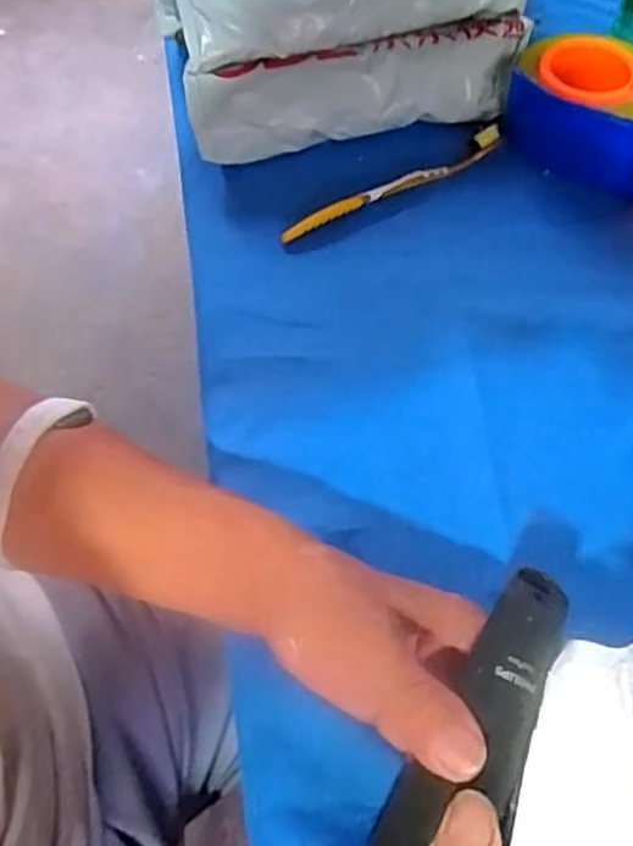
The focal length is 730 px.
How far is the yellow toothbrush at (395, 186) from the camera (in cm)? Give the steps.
Edge pixels: (281, 244), (500, 137)
True size across the line of sight ~ 17.4 cm
Size in pixels = sqrt((500 - 281)**2 + (244 - 137)**2) = 244 px
Depth = focal length * true size / size in pixels = 730 * 17.4 / 244 = 52.1 cm
